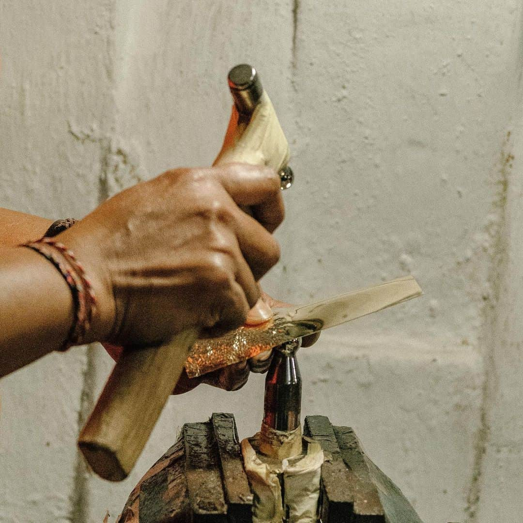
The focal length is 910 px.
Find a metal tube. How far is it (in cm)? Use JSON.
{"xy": [284, 388], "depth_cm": 60.7}
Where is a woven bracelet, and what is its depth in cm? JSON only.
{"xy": [74, 285], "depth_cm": 47.8}
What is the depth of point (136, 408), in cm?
48.5
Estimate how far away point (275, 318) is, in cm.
61.5
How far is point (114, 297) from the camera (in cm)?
49.2
